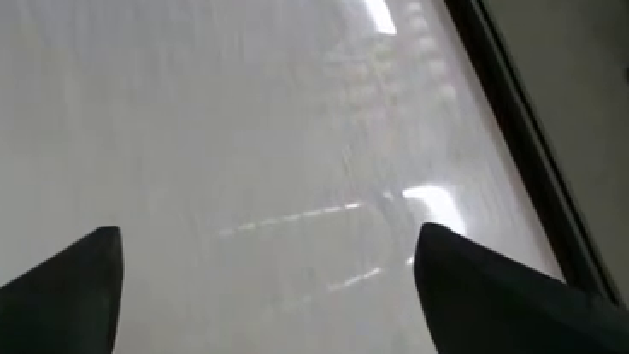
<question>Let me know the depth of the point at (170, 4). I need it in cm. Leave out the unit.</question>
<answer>30.4</answer>
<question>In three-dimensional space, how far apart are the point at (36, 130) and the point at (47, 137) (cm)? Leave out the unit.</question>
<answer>0.6</answer>
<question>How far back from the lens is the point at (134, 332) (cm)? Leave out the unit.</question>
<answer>24.1</answer>
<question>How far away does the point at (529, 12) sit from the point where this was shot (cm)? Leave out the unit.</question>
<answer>233.6</answer>
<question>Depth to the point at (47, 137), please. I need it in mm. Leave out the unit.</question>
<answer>242</answer>
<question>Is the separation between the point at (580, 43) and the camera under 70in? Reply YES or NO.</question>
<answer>NO.</answer>
